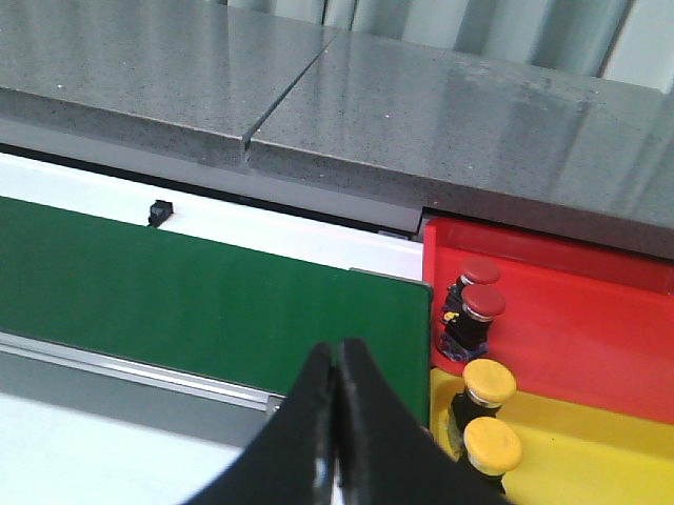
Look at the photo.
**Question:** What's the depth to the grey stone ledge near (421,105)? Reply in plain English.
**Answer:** About 78.1 centimeters from the camera.

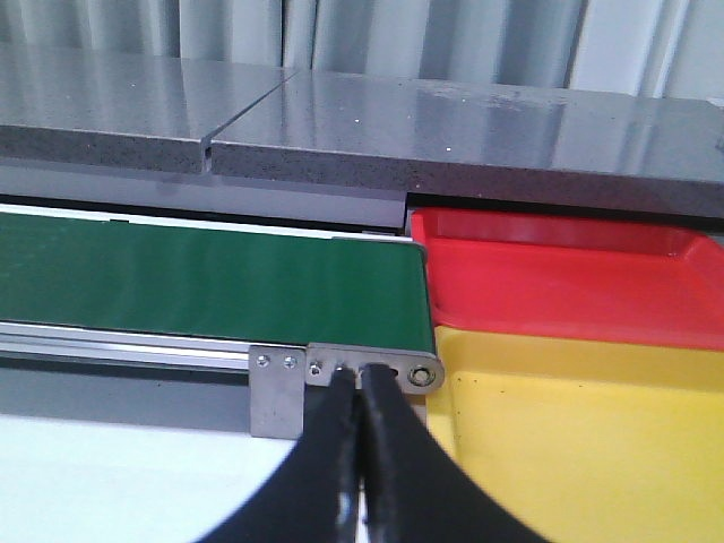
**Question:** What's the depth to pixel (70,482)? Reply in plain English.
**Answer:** About 31.1 centimeters from the camera.

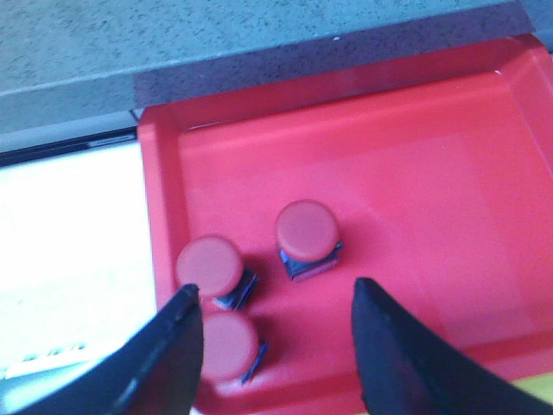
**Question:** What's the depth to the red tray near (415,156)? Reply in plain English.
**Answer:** About 34.3 centimeters from the camera.

